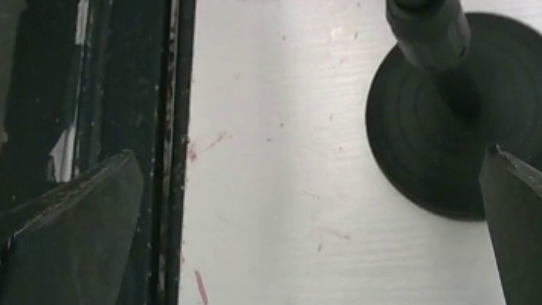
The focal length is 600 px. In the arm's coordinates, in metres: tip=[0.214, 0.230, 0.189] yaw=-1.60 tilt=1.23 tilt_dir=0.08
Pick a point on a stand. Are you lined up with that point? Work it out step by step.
Stand: at (471, 83)
Where the gripper would land if it went straight down: (422, 236)
Offset right in the image ≈ 0.033 m
Offset up in the image ≈ 0.066 m
Image right, in the arm's axes = (cos(yaw), sin(yaw)) = (cos(-1.60), sin(-1.60)) = (-0.029, -1.000)
Image up, in the arm's axes = (-sin(yaw), cos(yaw)) = (1.000, -0.029)
Move = offset right × image right + offset up × image up = 0.033 × (-0.029, -1.000) + 0.066 × (1.000, -0.029) = (0.065, -0.035) m
New position = tip + move = (0.214, 0.230) + (0.065, -0.035) = (0.279, 0.195) m
Length of the move = √(0.065² + (-0.035)²) = 0.074 m
Lined up (within 0.02 m)? 0.074 ≥ 0.02, so no
